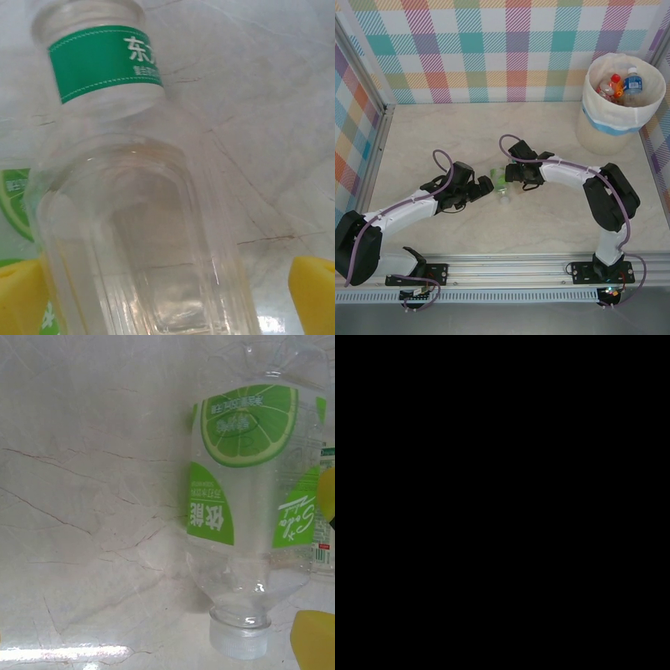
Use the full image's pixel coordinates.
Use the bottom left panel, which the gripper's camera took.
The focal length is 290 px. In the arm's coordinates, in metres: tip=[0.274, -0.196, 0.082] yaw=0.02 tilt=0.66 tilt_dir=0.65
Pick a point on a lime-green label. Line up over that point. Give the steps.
Lime-green label: pixel (247, 428)
Where the gripper would land: (75, 577)
Gap right in the image ≈ 0.062 m
Gap up in the image ≈ 0.070 m
Image right, in the arm's axes = (cos(yaw), sin(yaw)) = (cos(0.02), sin(0.02)) = (1.000, 0.020)
Image up, in the arm's axes = (-sin(yaw), cos(yaw)) = (-0.020, 1.000)
Move = gap right × image right + gap up × image up = 0.062 × (1.000, 0.020) + 0.070 × (-0.020, 1.000) = (0.061, 0.071) m
Goal = tip + move = (0.274, -0.196) + (0.061, 0.071) = (0.335, -0.125) m
Distance to move = √(0.061² + 0.071²) = 0.094 m
Lined up already (within 0.02 m)? 0.094 ≥ 0.02, so no
